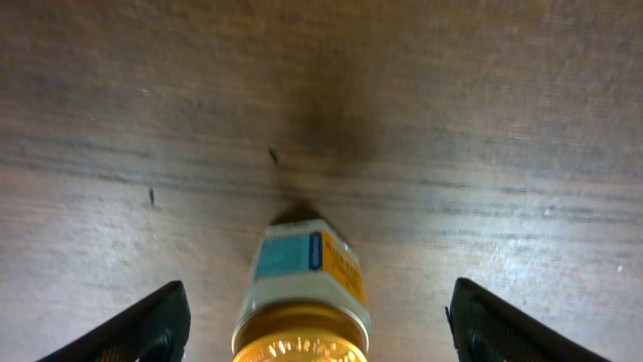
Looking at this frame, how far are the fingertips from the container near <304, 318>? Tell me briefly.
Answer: About 11 mm from the container near <304, 318>.
